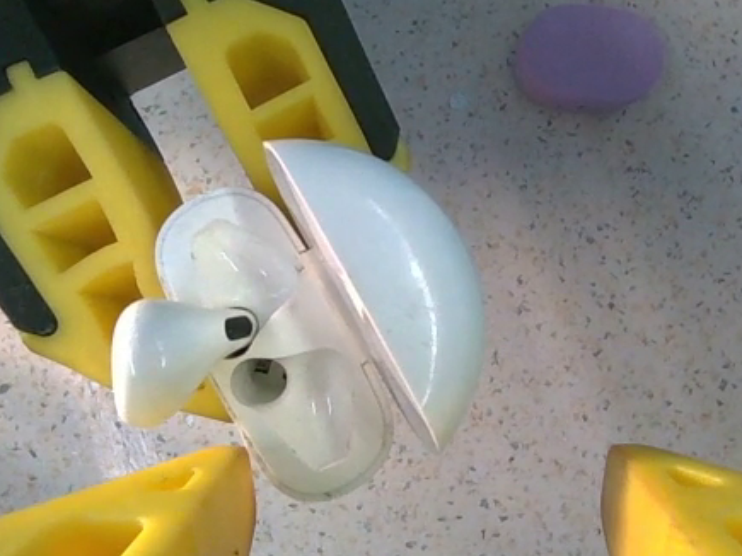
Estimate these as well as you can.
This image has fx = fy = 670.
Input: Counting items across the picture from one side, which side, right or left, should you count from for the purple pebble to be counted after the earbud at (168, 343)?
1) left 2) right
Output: 1)
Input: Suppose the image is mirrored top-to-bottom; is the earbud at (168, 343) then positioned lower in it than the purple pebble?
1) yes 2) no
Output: 2)
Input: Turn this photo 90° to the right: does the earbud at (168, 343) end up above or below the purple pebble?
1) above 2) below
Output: 1)
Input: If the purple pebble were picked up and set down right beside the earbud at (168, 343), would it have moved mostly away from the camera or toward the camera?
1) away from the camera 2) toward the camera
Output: 2)
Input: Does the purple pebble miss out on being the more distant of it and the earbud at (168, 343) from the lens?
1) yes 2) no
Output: 2)
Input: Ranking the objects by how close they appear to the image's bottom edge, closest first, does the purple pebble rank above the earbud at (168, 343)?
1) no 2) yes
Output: 1)
